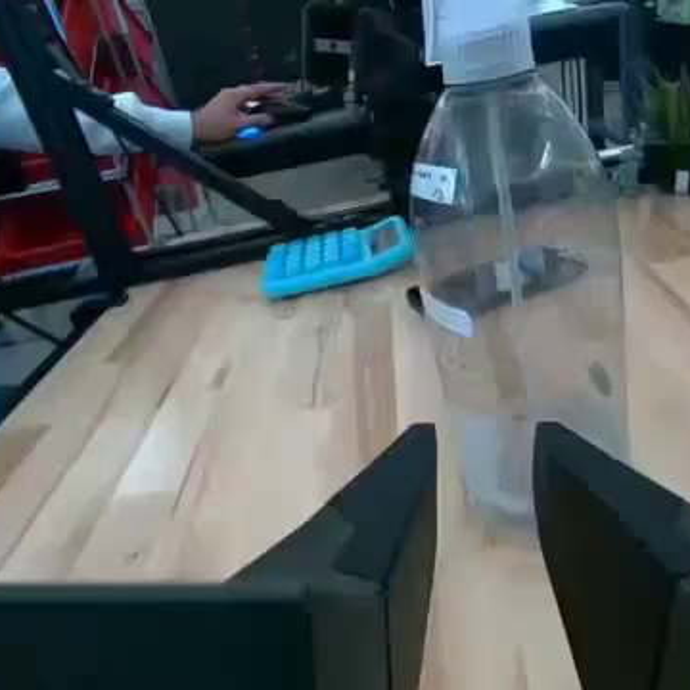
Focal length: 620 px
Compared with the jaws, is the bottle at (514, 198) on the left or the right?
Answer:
Right
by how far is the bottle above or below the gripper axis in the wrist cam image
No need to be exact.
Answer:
Up by 3 centimetres
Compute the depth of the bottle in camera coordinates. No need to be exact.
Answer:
22 centimetres
